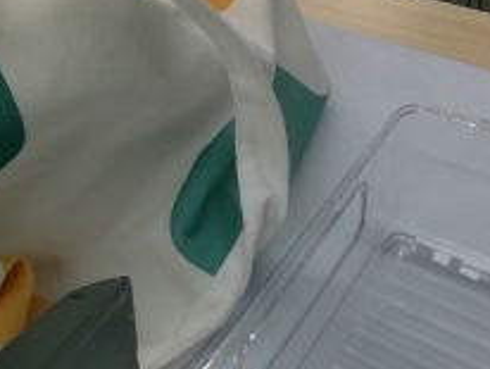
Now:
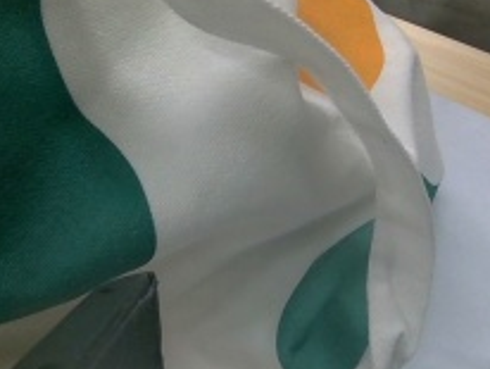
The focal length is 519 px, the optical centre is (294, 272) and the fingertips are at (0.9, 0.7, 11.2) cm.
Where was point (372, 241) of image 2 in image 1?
[235, 125]
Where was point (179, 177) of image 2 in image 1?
[34, 63]
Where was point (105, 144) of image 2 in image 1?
out of view
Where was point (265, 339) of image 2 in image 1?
[160, 229]
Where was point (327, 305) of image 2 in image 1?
[211, 192]
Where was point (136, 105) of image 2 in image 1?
out of view
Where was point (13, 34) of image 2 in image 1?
out of view
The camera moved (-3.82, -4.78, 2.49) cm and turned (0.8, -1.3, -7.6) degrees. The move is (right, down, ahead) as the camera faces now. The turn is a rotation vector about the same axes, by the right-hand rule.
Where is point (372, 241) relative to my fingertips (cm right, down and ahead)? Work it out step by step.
Same point in image 1: (235, 125)
Lens distortion: small
With the camera's turn undone = (235, 125) rotated by (-0.8, 1.3, 7.6) degrees = (266, 127)
Parallax in y = 127 - 241 = -114 px
Pixels from centre = 127 - 272 = -145 px
Depth = (focal length * move down - pixels from centre * move ahead) / parallax = (519 * (-4.78) - (-145) * 2.49) / (-114) = (-2480.82 - (-361.05)) / (-114) = -2119.77 / (-114) = 18.6 cm
Right of the camera = (x - centre x) * depth / focal length = (372 - 294) * 18.6 / 519 = 2.8 cm
Down from the camera = (y - centre y) * depth / focal length = (241 - 272) * 18.6 / 519 = -1.1 cm
Offset = (right, down, depth) - fingertips = (2.8, -1.1, 18.6) - (0.9, 0.7, 11.2) = (1.9, -1.8, 7.4) cm
Between the fingers? no
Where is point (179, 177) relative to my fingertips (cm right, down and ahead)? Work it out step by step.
Same point in image 1: (34, 63)
Lens distortion: small
With the camera's turn undone = (34, 63) rotated by (-0.8, 1.3, 7.6) degrees = (79, 42)
Parallax in y = 42 - 177 = -135 px
Pixels from centre = 42 - 272 = -230 px
Depth = (focal length * move down - pixels from centre * move ahead) / parallax = (519 * (-4.78) - (-230) * 2.49) / (-135) = (-2480.82 - (-572.7)) / (-135) = -1908.12 / (-135) = 14.1 cm
Right of the camera = (x - centre x) * depth / focal length = (179 - 294) * 14.1 / 519 = -3.1 cm
Down from the camera = (y - centre y) * depth / focal length = (177 - 272) * 14.1 / 519 = -2.6 cm
Offset = (right, down, depth) - fingertips = (-3.1, -2.6, 14.1) - (0.9, 0.7, 11.2) = (-4.0, -3.3, 2.9) cm
Between the fingers? no
